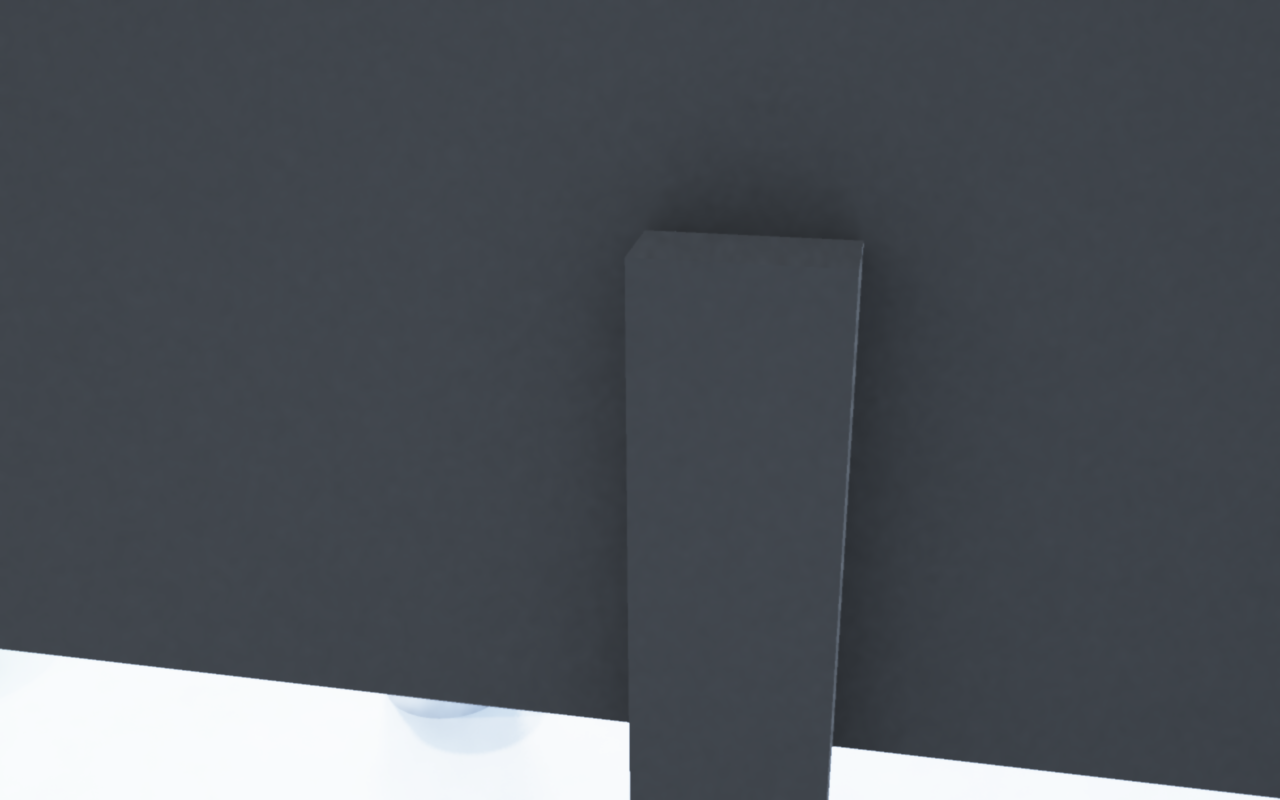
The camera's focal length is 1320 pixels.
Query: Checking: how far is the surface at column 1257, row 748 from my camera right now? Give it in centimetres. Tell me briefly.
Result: Depth: 35.9 cm.
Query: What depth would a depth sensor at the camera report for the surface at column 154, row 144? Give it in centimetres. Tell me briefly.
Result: Estimated at 35.6 cm.
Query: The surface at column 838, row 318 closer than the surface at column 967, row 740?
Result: yep
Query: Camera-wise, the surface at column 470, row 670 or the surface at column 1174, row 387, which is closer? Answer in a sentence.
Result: The nearer one is the surface at column 1174, row 387.
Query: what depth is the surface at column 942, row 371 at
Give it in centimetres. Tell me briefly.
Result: Looks like 33.7 cm.
